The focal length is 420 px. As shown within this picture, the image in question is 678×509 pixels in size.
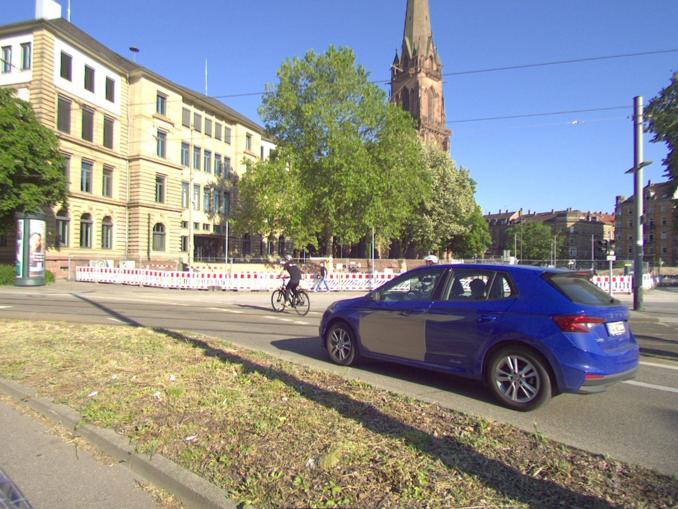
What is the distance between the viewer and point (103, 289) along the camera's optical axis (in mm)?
25745

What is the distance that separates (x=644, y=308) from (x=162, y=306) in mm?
14713

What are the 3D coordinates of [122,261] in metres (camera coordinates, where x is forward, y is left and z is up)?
(35.83, 18.81, -0.59)

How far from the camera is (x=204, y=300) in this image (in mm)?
18386

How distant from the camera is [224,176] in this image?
52626 millimetres

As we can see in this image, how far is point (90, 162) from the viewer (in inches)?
1438

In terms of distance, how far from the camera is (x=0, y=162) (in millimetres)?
22470

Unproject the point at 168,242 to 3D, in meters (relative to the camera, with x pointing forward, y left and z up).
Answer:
(43.11, 17.80, 1.23)

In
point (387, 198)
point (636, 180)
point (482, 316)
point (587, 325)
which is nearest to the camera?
point (587, 325)

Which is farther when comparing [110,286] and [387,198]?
[387,198]

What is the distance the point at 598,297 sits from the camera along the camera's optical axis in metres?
3.87

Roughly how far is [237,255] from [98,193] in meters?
19.4

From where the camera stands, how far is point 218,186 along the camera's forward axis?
169 feet

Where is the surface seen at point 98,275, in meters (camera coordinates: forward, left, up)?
(28.43, 16.63, -1.40)

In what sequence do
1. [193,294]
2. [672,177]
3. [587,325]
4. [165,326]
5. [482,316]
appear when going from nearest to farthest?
1. [587,325]
2. [482,316]
3. [165,326]
4. [193,294]
5. [672,177]

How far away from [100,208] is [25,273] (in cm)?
1400

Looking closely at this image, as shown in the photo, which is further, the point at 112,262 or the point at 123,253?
the point at 123,253

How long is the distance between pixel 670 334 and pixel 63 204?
33.9 metres

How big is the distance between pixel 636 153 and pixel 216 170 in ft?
146

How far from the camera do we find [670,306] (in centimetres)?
396

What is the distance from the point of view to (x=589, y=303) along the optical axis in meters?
3.89

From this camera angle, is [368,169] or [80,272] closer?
[80,272]

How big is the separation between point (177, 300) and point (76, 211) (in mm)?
22912
